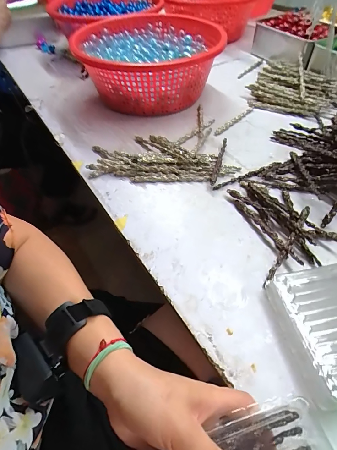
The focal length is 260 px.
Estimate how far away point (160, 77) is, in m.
0.599
